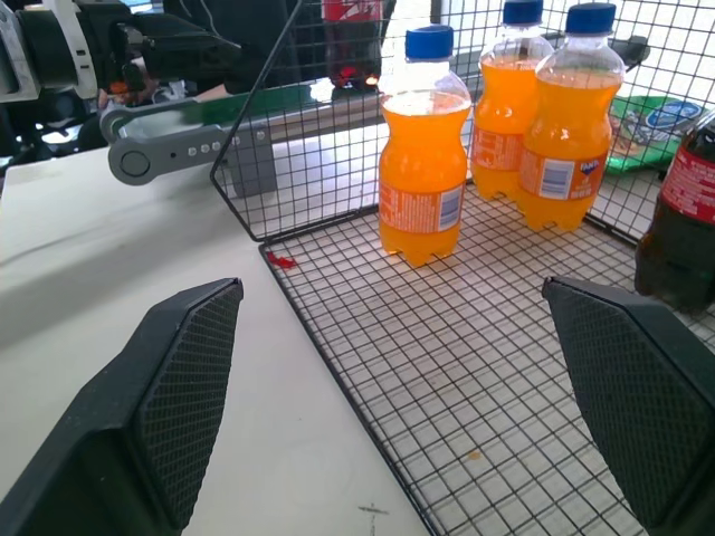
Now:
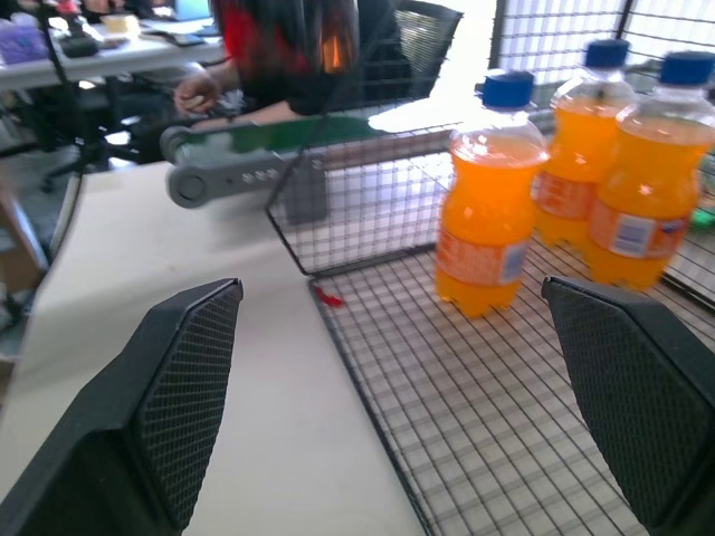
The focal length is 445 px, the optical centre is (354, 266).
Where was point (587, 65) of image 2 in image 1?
[506, 22]
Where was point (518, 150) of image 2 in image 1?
[444, 98]
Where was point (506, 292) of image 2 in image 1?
[446, 239]
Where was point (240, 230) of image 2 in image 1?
[188, 205]
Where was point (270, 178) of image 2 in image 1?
[215, 150]
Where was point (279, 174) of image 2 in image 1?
[223, 144]
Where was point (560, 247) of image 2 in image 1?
[496, 199]
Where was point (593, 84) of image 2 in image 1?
[513, 40]
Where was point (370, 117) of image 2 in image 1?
[306, 88]
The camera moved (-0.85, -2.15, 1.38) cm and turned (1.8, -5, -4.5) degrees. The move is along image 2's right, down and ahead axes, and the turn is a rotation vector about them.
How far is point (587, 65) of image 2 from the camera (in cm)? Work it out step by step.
Same point in image 1: (506, 22)
Lens distortion: small
Corrected for the turn = (506, 22) rotated by (-1.8, 5, 4.5) degrees = (567, 46)
Disparity in x = 567 − 587 = -20 px
Pixels from centre = 567 − 354 = 213 px
Depth = (focal length × move right − pixels from centre × move ahead) ÷ disparity = (445 × (-0.85) − 213 × 1.38) ÷ (-20) = (-378.25 − 293.94) ÷ (-20) = -672.19 ÷ (-20) = 33.6 cm
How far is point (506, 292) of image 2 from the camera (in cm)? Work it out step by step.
Same point in image 1: (446, 239)
Lens distortion: small
Corrected for the turn = (446, 239) rotated by (-1.8, 5, 4.5) degrees = (489, 262)
Disparity in y = 262 − 292 = -30 px
Pixels from centre = 262 − 266 = -4 px
Depth = (focal length × move down − pixels from centre × move ahead) ÷ disparity = (445 × (-2.15) − (-4) × 1.38) ÷ (-30) = (-956.75 − (-5.52)) ÷ (-30) = -951.23 ÷ (-30) = 31.7 cm
